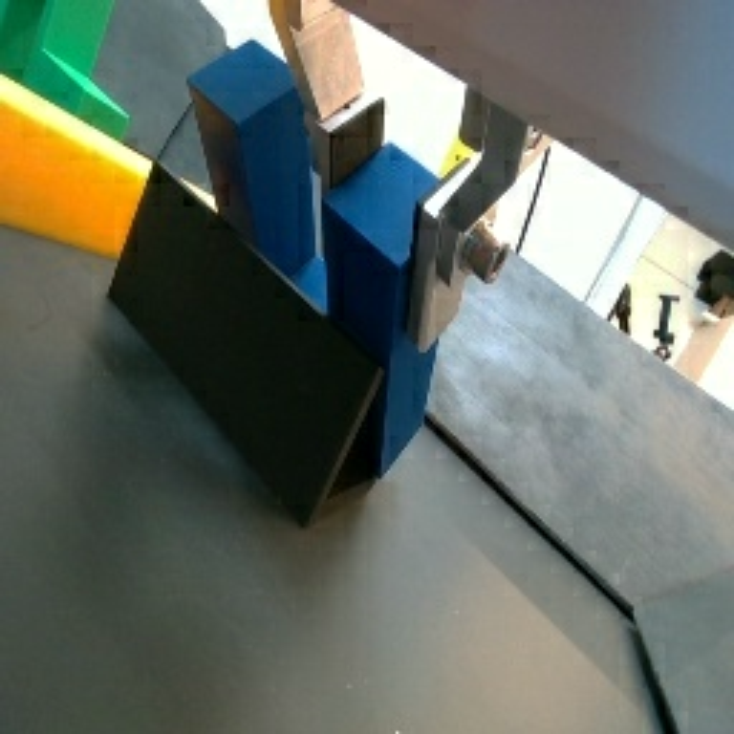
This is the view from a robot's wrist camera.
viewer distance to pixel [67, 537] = 3.7 inches
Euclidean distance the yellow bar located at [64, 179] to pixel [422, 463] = 8.8 inches
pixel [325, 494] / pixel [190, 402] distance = 2.3 inches
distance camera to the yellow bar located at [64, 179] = 7.6 inches
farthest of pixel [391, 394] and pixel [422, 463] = pixel [422, 463]
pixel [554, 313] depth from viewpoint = 17.3 inches
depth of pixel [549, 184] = 21.5 inches
